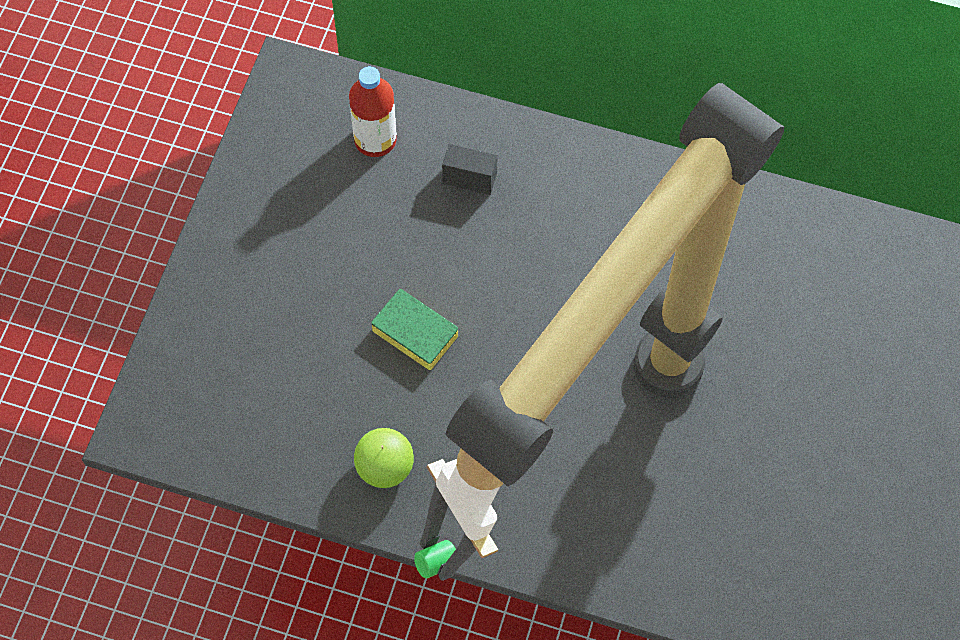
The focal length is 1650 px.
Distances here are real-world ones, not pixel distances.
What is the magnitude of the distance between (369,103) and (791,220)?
26.13 inches

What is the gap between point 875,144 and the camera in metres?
2.895

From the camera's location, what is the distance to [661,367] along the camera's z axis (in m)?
2.350

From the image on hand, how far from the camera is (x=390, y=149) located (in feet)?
8.364

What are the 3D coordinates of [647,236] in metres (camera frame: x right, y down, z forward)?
(0.177, -0.088, 1.742)

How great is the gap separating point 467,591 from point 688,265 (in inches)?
41.25

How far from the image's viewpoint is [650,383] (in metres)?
2.364

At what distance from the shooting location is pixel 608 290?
1.732 m

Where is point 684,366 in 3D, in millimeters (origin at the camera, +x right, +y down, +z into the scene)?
(291, 66, 2344)

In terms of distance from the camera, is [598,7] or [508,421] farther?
[598,7]

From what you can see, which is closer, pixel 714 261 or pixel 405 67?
pixel 714 261

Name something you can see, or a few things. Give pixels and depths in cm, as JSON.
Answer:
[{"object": "cylinder", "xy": [433, 558], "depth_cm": 194.0}, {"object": "sponge", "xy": [415, 329], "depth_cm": 239.8}]

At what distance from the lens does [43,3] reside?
3.393 meters

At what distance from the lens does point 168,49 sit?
3.349 meters

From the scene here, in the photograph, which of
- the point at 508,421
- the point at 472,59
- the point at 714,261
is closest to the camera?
the point at 508,421

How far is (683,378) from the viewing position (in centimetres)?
236.4

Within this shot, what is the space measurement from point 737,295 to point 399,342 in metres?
0.510

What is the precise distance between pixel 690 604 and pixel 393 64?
132.6cm
